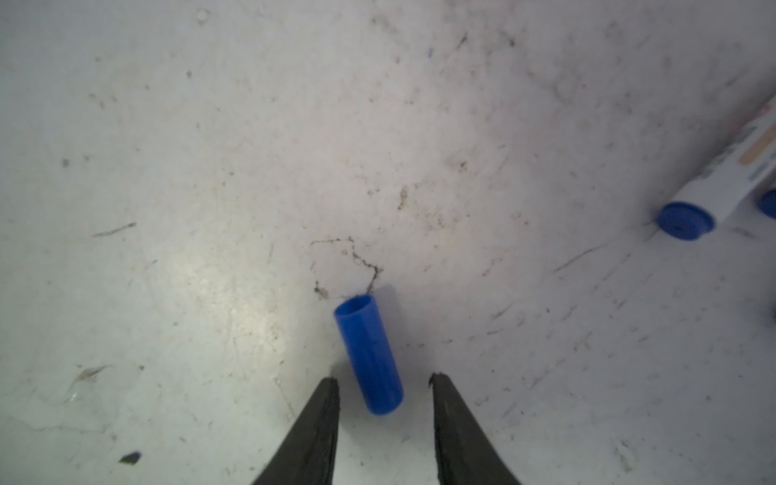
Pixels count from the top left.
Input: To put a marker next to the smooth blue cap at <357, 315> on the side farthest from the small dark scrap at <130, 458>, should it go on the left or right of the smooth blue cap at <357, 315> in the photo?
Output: Right.
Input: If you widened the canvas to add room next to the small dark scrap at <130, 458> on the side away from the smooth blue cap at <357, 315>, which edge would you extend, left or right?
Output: Left.
